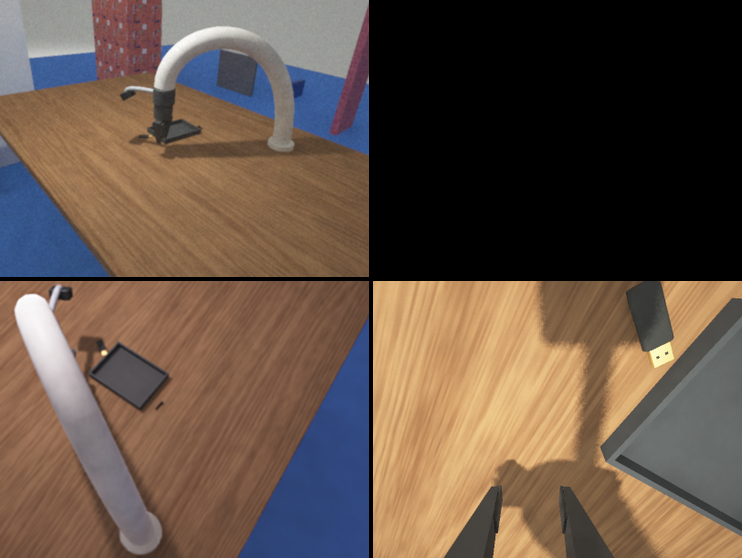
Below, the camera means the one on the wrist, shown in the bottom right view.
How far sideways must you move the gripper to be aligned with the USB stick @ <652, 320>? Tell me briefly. 6.9cm to the right to line up with the USB stick @ <652, 320>.
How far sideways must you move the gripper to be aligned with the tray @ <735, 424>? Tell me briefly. 14.6cm to the right to line up with the tray @ <735, 424>.
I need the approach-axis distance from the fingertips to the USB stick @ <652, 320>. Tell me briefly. Approx. 3.4cm.
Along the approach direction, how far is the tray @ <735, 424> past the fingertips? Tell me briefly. Roughly 3.7cm.
